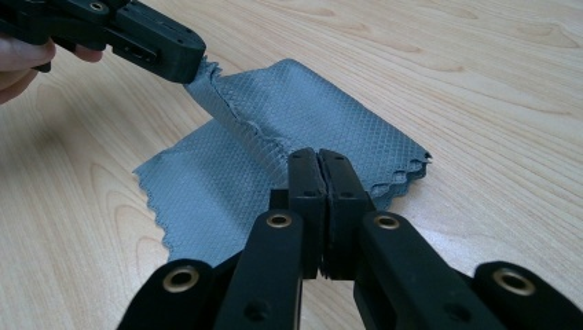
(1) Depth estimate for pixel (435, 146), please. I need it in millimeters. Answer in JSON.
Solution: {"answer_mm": 173}
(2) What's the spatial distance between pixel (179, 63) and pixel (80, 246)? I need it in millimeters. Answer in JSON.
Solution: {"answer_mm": 122}
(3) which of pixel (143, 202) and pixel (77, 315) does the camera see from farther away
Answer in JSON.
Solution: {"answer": "pixel (143, 202)"}
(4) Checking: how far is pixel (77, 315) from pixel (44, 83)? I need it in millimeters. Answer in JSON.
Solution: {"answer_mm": 220}
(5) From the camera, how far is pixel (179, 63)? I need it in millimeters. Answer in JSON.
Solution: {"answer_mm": 146}
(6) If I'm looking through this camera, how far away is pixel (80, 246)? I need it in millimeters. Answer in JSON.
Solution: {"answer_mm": 173}
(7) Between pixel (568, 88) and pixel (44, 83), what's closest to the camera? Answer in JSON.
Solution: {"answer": "pixel (568, 88)"}
